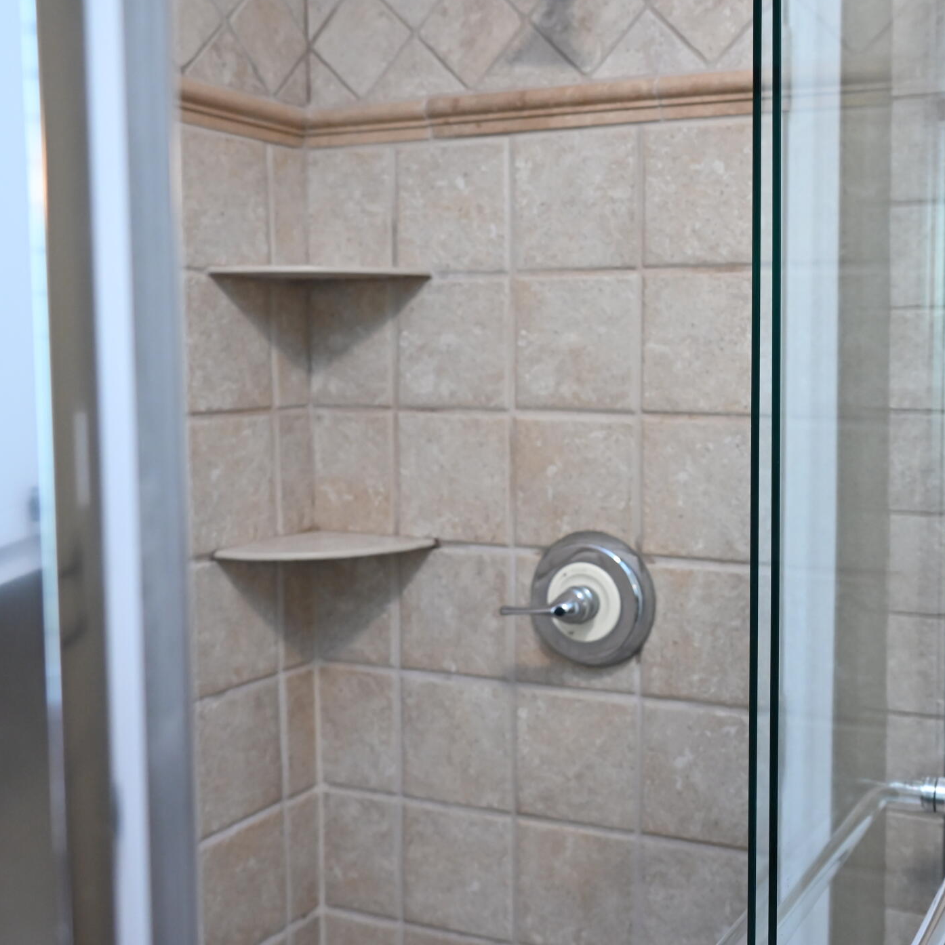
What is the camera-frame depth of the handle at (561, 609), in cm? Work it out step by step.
Opposite edges: (498, 608), (600, 608)
True size across the view ≈ 11.2 cm
Apparent size = 600 − 498 = 102 px
Focal length ≈ 1350 px
Depth = focal length × true size / apparent size = 1350 × 11.2 / 102 = 148.2 cm
